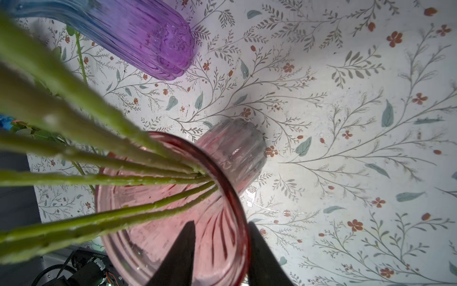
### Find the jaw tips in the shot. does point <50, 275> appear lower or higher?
Lower.

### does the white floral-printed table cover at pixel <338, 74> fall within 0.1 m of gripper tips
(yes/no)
No.

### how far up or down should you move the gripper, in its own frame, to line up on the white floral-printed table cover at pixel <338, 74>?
Up by 0.062 m.

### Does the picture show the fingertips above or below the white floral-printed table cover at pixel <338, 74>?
Below.

